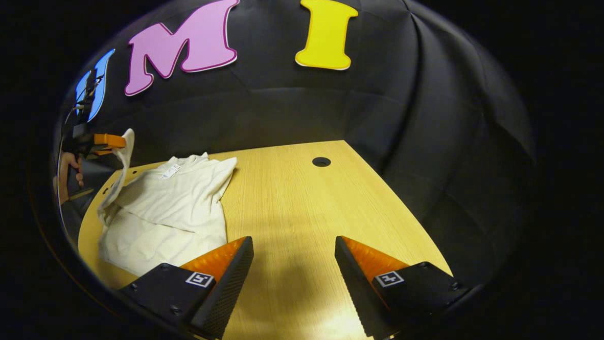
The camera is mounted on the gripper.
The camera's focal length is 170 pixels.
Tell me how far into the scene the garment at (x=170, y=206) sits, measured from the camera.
Close to 11.5 inches.
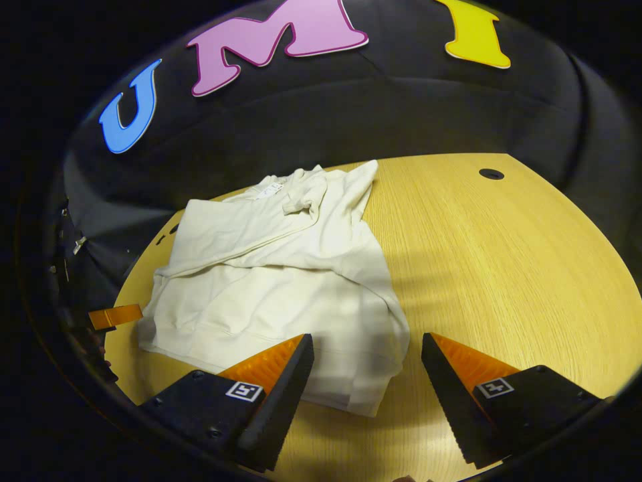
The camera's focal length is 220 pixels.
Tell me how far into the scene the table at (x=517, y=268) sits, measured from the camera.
Close to 6.8 inches.
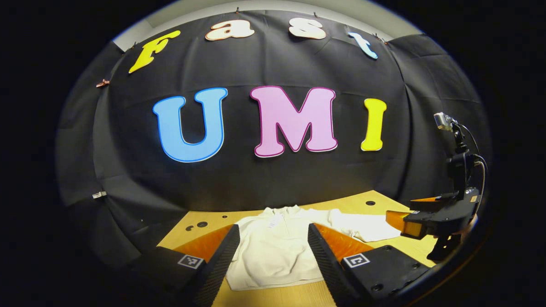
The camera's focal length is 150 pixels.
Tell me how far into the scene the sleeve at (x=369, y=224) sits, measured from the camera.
Close to 15.1 inches.
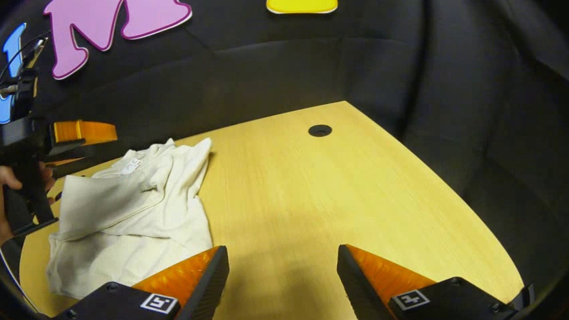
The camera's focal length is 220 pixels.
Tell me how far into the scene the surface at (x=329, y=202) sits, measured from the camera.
Close to 12.5 inches.
